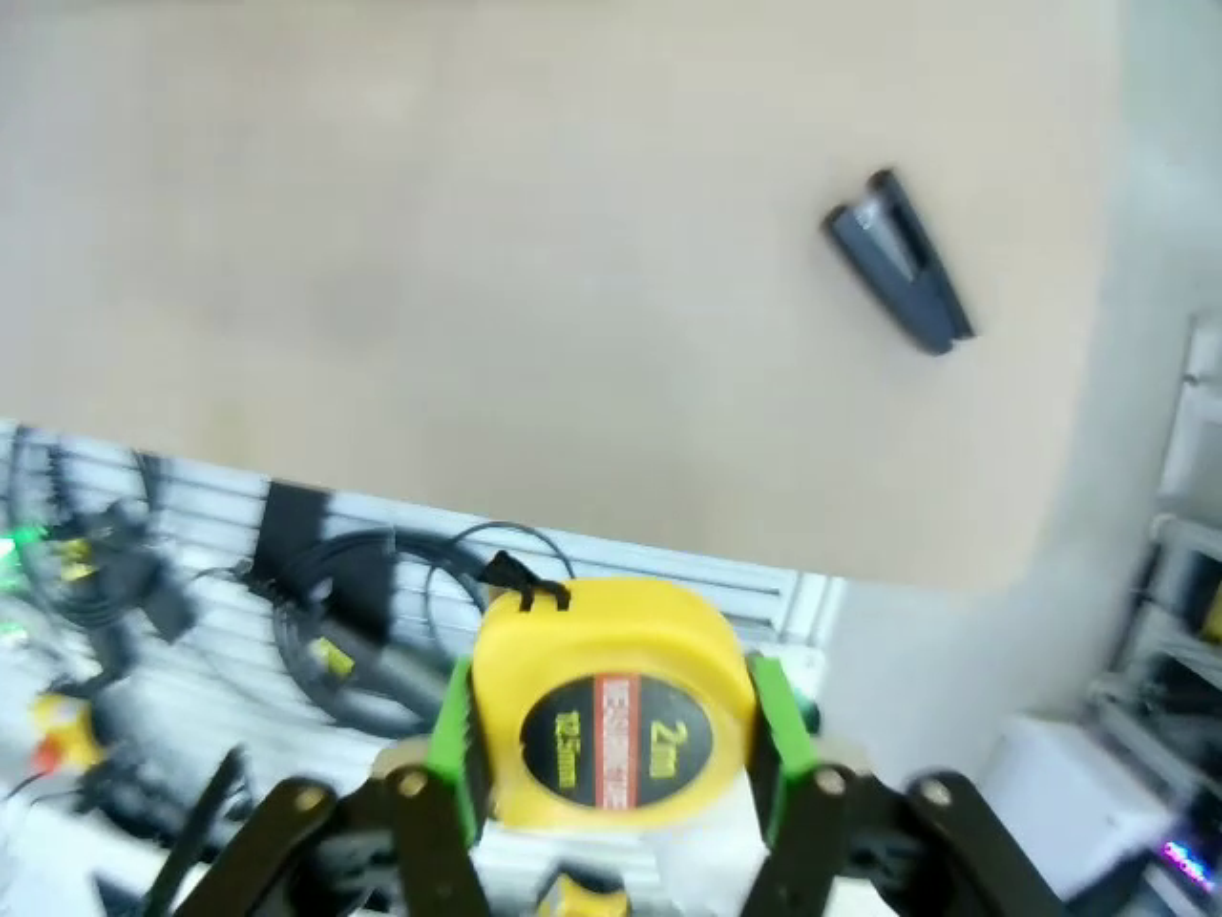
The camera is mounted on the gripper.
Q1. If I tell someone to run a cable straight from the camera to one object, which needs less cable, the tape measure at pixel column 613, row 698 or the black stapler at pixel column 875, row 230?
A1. the tape measure

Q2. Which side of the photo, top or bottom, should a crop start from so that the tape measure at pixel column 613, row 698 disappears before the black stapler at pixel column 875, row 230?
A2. bottom

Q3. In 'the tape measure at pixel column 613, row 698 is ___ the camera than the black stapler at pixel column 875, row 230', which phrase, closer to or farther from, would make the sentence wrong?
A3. farther from

